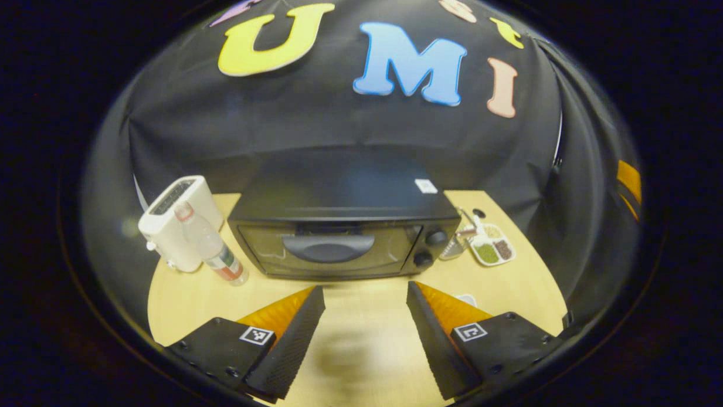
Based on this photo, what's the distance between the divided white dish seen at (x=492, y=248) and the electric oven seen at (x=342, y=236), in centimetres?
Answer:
42 centimetres.
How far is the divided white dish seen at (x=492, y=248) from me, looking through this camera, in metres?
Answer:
0.39 metres.
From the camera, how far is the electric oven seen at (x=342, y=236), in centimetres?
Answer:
21 centimetres.
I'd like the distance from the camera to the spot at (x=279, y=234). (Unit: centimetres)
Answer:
21 centimetres.
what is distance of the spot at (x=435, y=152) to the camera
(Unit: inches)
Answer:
24 inches.
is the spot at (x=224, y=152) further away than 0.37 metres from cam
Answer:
Yes.
